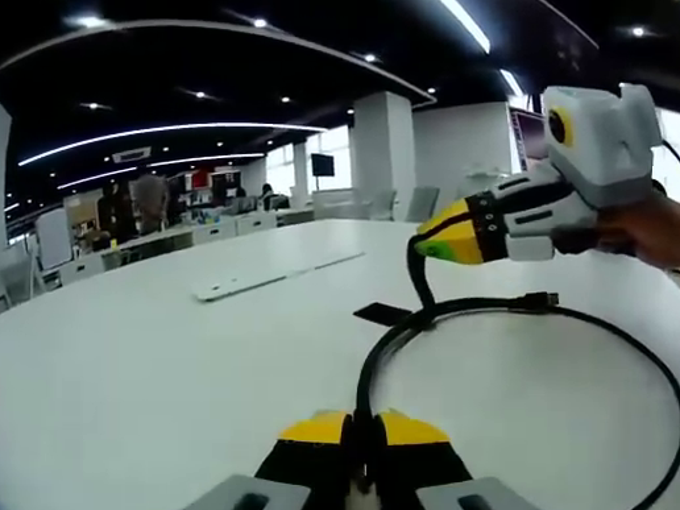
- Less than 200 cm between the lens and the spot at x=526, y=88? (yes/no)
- No
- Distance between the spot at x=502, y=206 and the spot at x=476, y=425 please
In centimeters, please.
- Roughly 14.8 cm
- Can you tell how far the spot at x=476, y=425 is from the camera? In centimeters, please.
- Roughly 11.1 cm
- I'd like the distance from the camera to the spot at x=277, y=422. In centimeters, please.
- Roughly 13.0 cm
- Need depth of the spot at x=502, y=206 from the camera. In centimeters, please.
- Roughly 17.6 cm
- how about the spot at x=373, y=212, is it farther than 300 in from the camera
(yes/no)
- No
